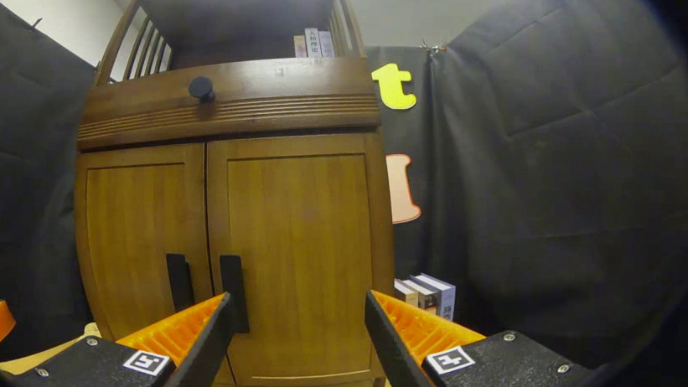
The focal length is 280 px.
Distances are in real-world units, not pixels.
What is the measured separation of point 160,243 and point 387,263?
35.4 cm

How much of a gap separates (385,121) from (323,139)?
33.72 inches

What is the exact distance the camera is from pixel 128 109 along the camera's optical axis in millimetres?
335

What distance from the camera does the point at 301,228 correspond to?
38.5 cm

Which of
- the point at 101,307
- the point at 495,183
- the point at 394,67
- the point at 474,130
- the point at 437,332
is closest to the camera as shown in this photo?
the point at 437,332

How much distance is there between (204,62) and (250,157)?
62.0 centimetres

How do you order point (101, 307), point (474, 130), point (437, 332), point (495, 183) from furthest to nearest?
point (474, 130) → point (495, 183) → point (101, 307) → point (437, 332)

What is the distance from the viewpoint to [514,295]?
68.9 centimetres

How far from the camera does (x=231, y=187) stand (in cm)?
36.9

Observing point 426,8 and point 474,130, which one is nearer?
point 474,130

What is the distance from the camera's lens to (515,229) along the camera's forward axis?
73.8 centimetres

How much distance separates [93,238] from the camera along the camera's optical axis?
30.8 cm

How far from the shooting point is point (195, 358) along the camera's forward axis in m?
0.074

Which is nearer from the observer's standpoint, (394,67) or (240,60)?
(240,60)

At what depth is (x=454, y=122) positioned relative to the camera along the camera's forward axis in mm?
1054

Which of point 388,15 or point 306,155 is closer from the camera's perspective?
point 306,155

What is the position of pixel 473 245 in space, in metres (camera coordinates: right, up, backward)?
(0.482, -0.222, -0.902)

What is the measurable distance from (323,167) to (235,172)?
0.432ft

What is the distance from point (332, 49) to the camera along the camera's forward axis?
2.231 feet

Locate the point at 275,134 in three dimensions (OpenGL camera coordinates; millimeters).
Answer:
(-103, 102, -391)

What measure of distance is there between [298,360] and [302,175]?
0.361 metres

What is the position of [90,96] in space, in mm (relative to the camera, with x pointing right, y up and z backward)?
(-485, 210, -315)

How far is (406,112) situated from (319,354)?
113.7 centimetres
